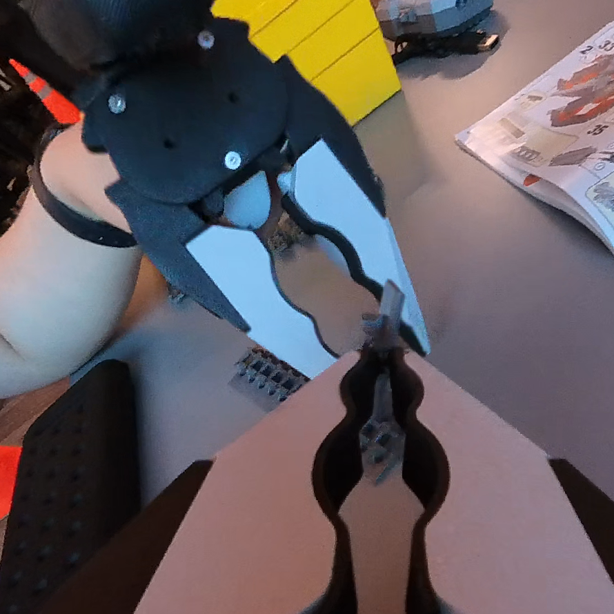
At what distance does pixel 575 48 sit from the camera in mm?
379

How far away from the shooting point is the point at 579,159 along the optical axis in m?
0.27

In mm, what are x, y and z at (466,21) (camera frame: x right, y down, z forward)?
(136, -227, 486)

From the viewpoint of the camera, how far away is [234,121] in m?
0.23

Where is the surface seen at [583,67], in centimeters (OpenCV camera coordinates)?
(17.7, -14.6, 35.7)

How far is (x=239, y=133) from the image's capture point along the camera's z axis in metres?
0.23

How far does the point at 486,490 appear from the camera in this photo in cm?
8.1

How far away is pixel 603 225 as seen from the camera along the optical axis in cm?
24.2

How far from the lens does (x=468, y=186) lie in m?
0.35

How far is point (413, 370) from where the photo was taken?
11.7cm

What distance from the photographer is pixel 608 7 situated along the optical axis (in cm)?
39.3
